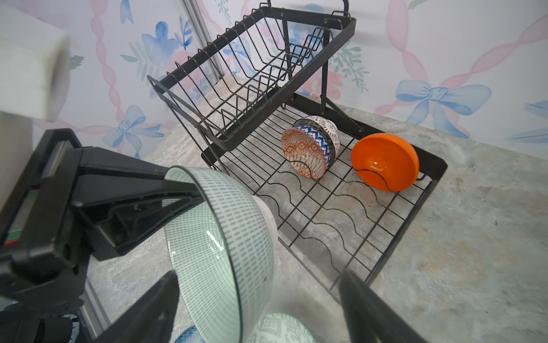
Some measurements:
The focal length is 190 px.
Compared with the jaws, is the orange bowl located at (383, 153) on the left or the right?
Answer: right
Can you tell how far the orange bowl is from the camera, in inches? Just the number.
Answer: 13.7
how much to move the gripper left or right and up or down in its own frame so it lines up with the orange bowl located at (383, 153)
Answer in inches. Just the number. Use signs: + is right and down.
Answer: [9.0, 1.6]
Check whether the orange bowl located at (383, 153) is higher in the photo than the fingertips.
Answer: yes
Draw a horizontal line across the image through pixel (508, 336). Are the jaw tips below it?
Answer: no
